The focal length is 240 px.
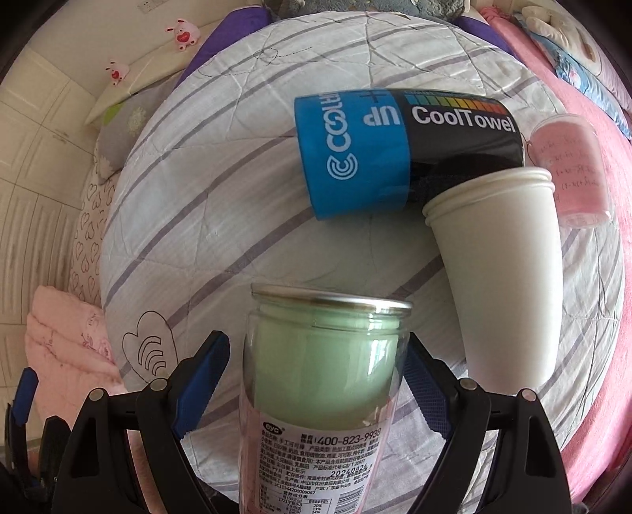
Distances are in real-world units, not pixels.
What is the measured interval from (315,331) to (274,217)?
0.294 ft

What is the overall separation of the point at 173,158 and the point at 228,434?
216 mm

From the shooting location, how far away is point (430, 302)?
0.124 m

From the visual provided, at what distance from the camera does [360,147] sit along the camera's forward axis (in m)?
0.082

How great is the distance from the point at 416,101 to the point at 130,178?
0.785ft

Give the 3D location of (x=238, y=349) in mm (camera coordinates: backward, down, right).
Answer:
(-136, 47, -43)

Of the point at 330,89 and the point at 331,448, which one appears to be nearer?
the point at 331,448

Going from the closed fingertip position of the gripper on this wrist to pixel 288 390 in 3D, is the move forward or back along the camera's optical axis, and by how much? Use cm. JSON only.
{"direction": "back", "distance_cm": 5.8}

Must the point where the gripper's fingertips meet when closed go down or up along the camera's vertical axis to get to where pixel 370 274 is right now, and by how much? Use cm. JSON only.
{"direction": "up", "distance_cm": 3.5}

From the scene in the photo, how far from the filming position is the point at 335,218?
13.7cm

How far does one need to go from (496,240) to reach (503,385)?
6.5 centimetres

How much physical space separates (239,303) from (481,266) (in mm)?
127

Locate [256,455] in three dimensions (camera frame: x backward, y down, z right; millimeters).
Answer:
(-71, 69, -21)

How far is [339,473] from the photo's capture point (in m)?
0.064

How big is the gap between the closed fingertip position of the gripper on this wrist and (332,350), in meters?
0.060

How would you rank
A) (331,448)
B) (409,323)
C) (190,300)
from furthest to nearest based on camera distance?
(190,300), (409,323), (331,448)

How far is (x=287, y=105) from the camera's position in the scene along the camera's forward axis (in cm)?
15.4

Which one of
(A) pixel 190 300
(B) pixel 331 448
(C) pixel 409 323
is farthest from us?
(A) pixel 190 300

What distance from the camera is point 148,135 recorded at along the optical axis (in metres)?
0.182

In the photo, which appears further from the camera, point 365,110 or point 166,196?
point 166,196

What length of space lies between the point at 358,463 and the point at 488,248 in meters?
0.094

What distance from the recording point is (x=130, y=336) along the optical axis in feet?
0.496

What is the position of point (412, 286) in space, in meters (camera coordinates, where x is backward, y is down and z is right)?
(-0.127, 0.008, 0.056)

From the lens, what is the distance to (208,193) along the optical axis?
6.03 inches

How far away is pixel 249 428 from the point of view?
0.249 ft

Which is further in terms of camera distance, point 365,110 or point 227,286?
point 227,286

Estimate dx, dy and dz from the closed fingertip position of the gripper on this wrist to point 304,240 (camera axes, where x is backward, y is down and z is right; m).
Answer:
(-0.009, -0.054, -0.005)
